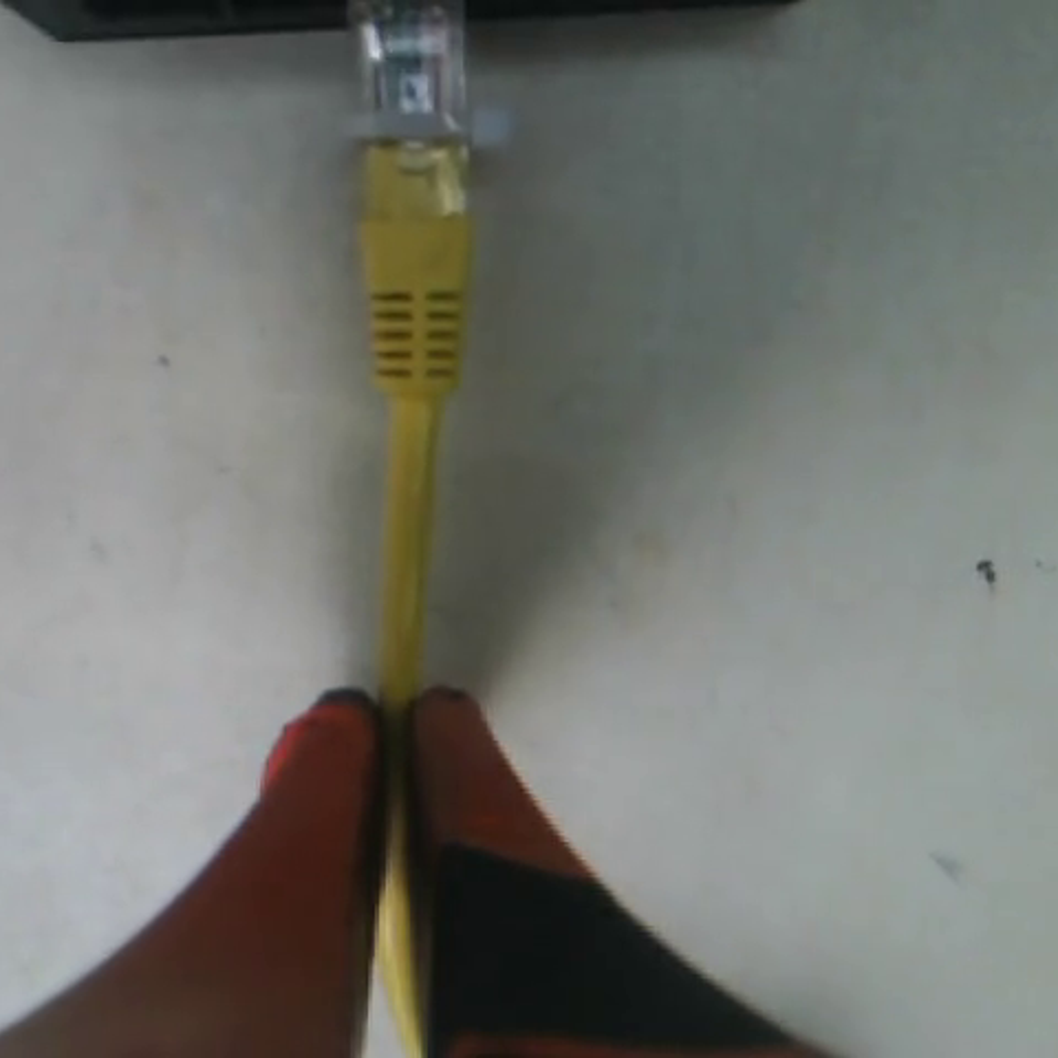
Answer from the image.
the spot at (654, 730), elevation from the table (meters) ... 0.00
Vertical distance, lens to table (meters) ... 0.13
